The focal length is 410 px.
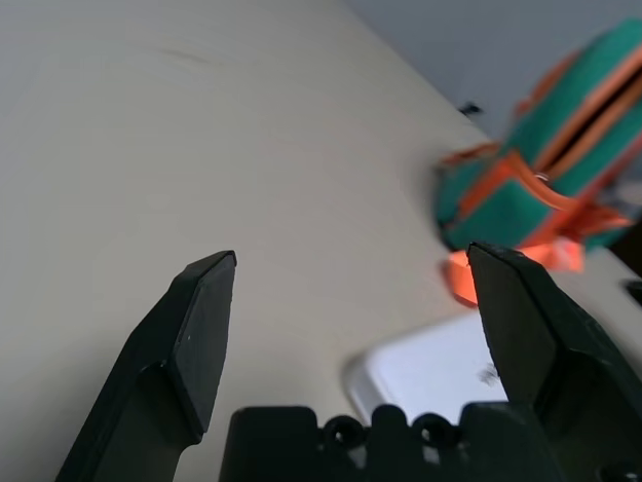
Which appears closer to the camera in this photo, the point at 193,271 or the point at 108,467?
the point at 108,467

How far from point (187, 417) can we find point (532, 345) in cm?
7.5

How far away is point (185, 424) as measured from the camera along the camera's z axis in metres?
0.09

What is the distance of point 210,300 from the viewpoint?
0.10 meters

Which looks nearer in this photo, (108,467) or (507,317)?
(108,467)

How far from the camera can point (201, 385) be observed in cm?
9.1

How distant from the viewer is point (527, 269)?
97mm

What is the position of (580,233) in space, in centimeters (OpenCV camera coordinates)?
(24.9, -0.7, 38.3)

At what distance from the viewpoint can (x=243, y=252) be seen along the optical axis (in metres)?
0.27

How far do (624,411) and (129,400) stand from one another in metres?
0.08

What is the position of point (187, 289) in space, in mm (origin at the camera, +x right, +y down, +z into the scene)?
(-32, 12, 96)

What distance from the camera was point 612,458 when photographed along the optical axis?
2.59 inches

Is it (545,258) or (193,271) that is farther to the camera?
(545,258)

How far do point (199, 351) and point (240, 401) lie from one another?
120 millimetres

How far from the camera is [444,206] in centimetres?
42.7

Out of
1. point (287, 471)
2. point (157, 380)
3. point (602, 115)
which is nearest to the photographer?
point (287, 471)

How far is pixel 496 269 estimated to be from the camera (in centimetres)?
10.6

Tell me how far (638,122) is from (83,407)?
432 mm

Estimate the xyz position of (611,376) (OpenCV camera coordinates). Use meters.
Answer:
(0.050, 0.023, 0.068)

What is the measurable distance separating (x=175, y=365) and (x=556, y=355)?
7.3cm

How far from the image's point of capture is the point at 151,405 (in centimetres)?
7.7

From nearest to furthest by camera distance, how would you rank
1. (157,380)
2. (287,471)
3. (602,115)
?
(287,471) → (157,380) → (602,115)

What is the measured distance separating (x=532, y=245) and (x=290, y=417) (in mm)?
375
